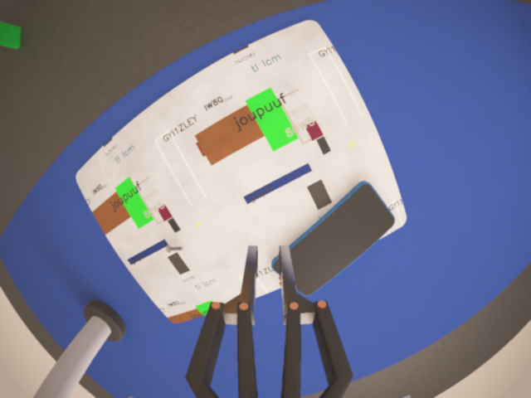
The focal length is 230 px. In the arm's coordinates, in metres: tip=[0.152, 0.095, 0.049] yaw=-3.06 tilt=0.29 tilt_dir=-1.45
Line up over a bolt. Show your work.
Bolt: at (173, 249)
Going straight down, the gripper lands at: (268, 211)
Offset right in the image ≈ -0.115 m
Offset up in the image ≈ -0.046 m
Image right, in the arm's axes = (cos(yaw), sin(yaw)) = (cos(-3.06), sin(-3.06)) = (-0.997, -0.082)
Image up, in the arm's axes = (-sin(yaw), cos(yaw)) = (0.082, -0.997)
Move = offset right · image right + offset up · image up = -0.115 · (-0.997, -0.082) + (-0.046) · (0.082, -0.997) = (0.111, 0.055) m
New position = tip + move = (0.152, 0.095) + (0.111, 0.055) = (0.263, 0.150) m
Length of the move = √(0.111² + 0.055²) = 0.124 m
Lined up before moving (within 0.02 m)? 0.124 ≥ 0.02, so no
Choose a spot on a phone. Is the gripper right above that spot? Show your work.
Phone: at (338, 238)
Going straight down, the gripper lands at: (268, 211)
Offset right in the image ≈ 0.080 m
Offset up in the image ≈ -0.031 m
Image right, in the arm's axes = (cos(yaw), sin(yaw)) = (cos(-3.06), sin(-3.06)) = (-0.997, -0.082)
Image up, in the arm's axes = (-sin(yaw), cos(yaw)) = (0.082, -0.997)
Move = offset right · image right + offset up · image up = 0.080 · (-0.997, -0.082) + (-0.031) · (0.082, -0.997) = (-0.082, 0.024) m
New position = tip + move = (0.152, 0.095) + (-0.082, 0.024) = (0.070, 0.119) m
Length of the move = √((-0.082)² + 0.024²) = 0.085 m
Lined up (within 0.02 m)? 0.085 ≥ 0.02, so no
